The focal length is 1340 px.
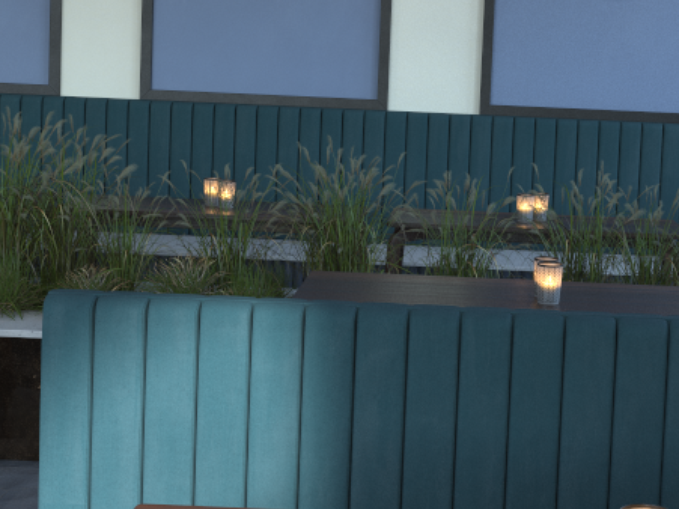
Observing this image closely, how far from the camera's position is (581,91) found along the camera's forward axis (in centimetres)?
688

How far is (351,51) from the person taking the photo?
6979 millimetres

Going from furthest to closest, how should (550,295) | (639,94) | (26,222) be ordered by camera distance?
(639,94), (26,222), (550,295)

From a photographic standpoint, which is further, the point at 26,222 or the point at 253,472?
the point at 26,222

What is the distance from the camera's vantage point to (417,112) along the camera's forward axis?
6960mm

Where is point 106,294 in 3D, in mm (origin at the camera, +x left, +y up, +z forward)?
(491, -81, 2929)

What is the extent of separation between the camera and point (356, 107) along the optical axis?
6996mm

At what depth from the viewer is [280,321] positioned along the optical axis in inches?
112

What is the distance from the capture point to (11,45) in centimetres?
716

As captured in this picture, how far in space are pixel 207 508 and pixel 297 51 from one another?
197 inches

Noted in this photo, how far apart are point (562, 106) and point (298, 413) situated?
4.36m

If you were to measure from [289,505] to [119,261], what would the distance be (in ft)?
7.58

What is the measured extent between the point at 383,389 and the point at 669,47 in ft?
14.7

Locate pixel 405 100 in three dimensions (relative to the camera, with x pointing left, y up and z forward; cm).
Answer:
(-35, 81, 699)

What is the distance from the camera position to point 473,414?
2.84 m

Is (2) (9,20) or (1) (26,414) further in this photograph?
(2) (9,20)

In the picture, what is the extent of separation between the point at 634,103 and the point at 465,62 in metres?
0.91

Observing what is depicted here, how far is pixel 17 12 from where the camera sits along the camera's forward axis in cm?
713

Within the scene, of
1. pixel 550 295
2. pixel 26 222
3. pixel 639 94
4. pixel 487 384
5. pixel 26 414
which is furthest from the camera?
pixel 639 94

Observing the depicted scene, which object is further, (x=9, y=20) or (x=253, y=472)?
(x=9, y=20)

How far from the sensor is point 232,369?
2875mm

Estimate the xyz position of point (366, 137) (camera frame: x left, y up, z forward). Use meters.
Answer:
(-0.14, 0.61, 6.96)

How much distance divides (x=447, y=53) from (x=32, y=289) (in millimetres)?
2701
